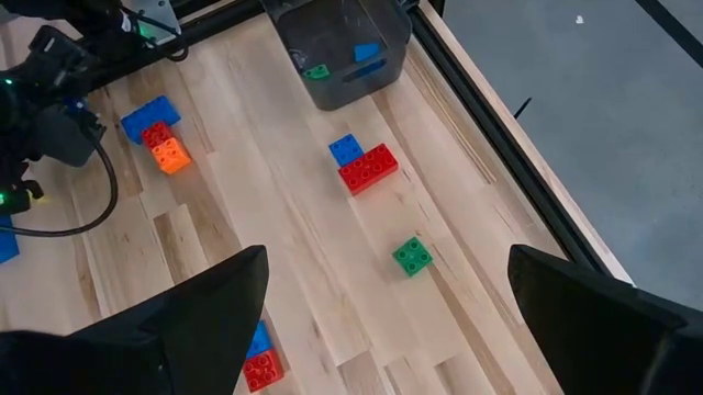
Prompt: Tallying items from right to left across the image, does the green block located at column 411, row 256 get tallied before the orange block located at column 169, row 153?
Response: Yes

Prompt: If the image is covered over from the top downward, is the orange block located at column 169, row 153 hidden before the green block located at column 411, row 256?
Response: Yes

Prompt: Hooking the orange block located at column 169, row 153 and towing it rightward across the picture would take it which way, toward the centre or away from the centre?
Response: Toward the centre

